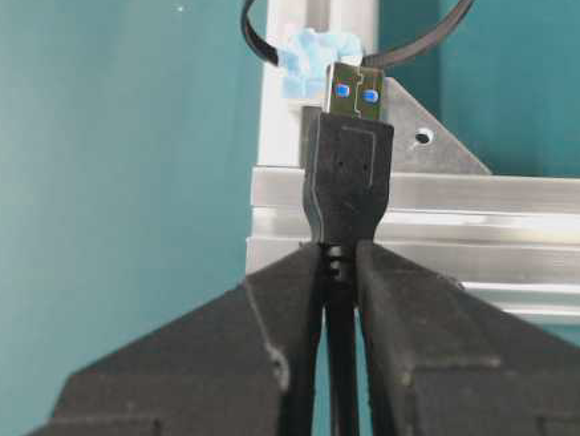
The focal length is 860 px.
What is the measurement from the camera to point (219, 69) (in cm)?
25.4

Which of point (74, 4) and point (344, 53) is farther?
point (74, 4)

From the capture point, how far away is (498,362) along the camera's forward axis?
85mm

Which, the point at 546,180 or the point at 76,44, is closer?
the point at 546,180

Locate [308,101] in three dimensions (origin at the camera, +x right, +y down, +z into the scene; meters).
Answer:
(0.005, -0.029, 0.215)

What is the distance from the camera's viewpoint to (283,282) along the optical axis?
0.123m

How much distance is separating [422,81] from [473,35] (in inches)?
0.89

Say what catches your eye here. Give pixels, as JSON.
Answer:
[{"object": "wire", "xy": [347, 192]}]

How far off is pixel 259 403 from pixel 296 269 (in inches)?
2.24

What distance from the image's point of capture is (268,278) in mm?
125

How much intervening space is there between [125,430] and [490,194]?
0.150 m

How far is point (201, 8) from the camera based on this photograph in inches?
10.34

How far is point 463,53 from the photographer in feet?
0.834

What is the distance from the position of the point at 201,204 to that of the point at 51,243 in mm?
41

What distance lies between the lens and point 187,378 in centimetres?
8.0

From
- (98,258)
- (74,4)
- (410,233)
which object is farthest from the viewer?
(74,4)

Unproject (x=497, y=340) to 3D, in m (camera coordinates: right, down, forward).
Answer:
(0.022, 0.013, 0.092)

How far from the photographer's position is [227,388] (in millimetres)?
78
